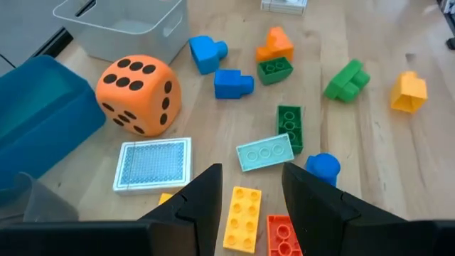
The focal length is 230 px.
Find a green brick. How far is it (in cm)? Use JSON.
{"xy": [275, 68], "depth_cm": 36.1}
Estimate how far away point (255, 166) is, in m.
0.278
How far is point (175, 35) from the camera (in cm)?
39.3
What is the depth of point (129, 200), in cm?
27.4
